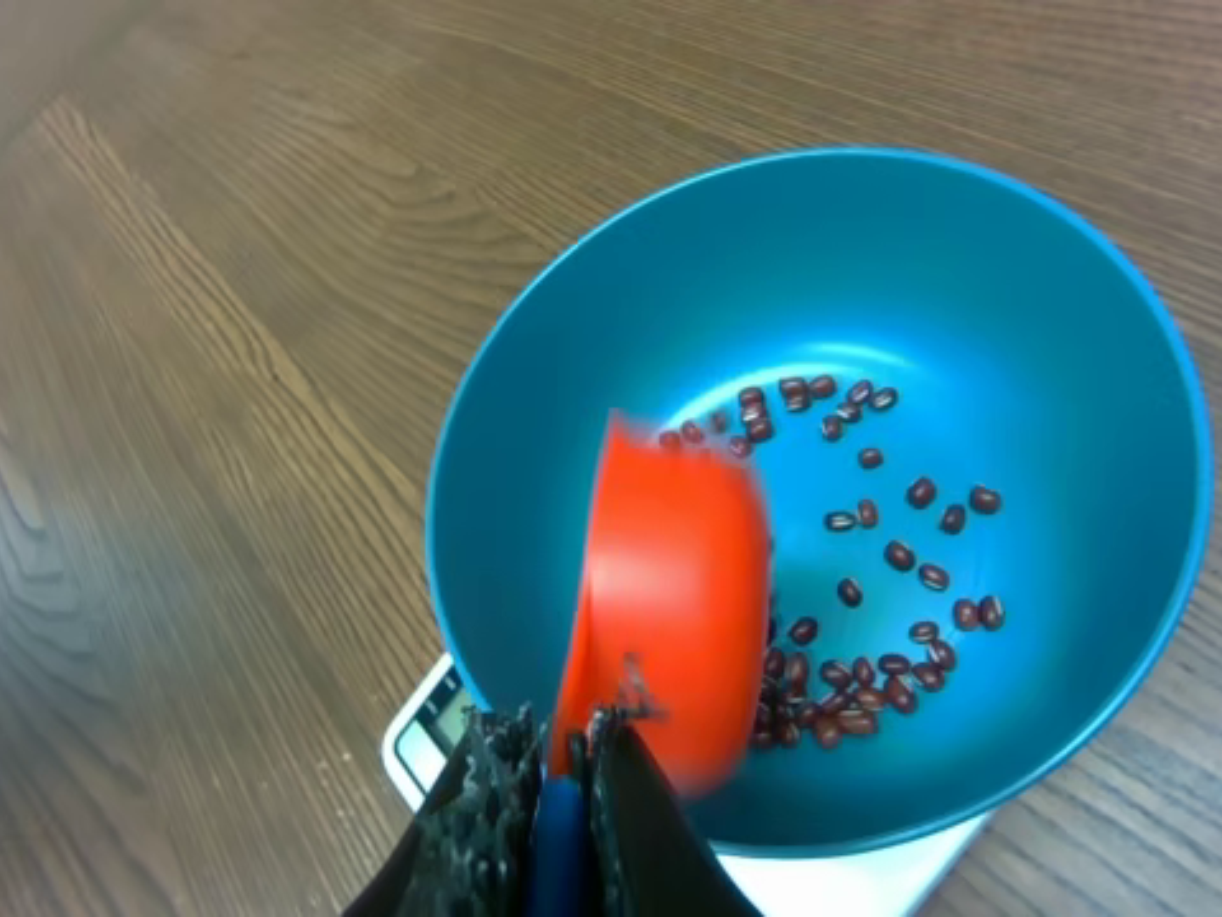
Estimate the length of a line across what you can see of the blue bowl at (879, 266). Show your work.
Real span: about 16.7 cm
Edges: (518, 302), (1142, 677)
Span in pixels = sqrt((1142 - 518)^2 + (677 - 302)^2) = 728 px
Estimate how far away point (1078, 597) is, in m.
0.186
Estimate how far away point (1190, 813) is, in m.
0.204
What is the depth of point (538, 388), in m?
0.242
